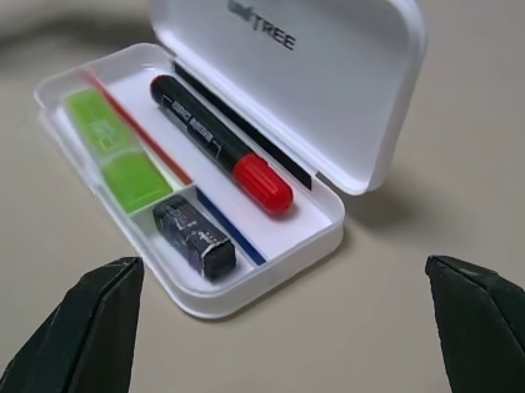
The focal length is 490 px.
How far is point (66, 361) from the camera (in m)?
0.081
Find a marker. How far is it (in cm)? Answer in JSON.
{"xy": [270, 191], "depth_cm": 22.8}
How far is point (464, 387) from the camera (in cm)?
10.0
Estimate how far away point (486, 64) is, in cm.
32.0
